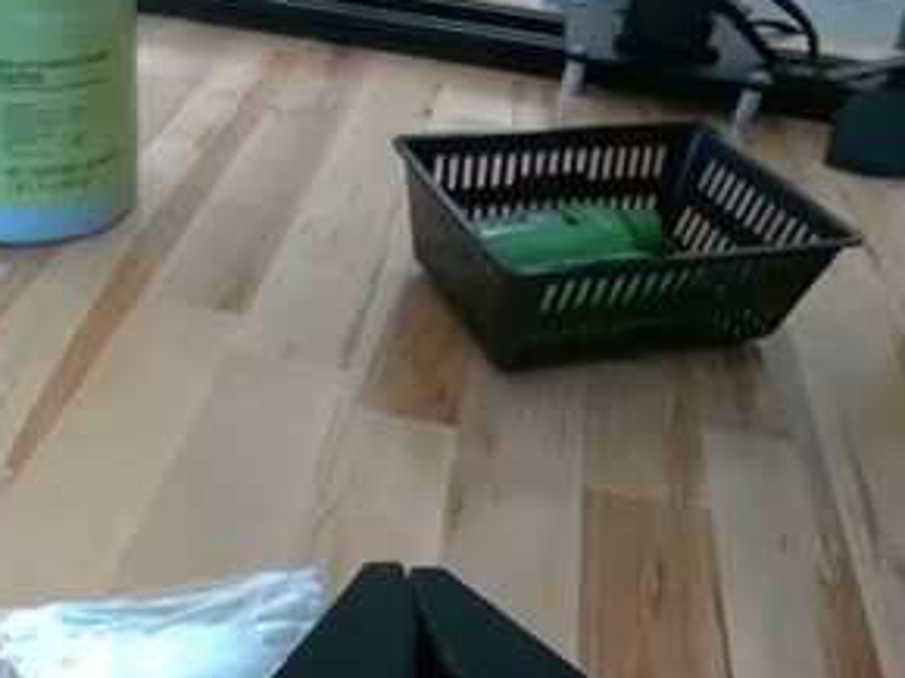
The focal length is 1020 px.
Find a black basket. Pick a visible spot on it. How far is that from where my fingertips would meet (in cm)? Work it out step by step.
Where the fingertips would meet: pixel (412, 633), depth ≈ 11.0 cm
Black basket: pixel (703, 295), depth ≈ 38.5 cm
Forward = object depth − fingertip depth = 38.5 − 11.0 = 27.5 cm
Right of the fingertips ≈ 13.7 cm
Down from the fingertips ≈ -8.0 cm
Straight-line distance = √(forward² + right² + down²) = √(27.5² + 13.7² + (-8.0)²) = 31.7 cm
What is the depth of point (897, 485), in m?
0.357
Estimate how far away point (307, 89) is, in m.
0.601
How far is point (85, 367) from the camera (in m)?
0.371
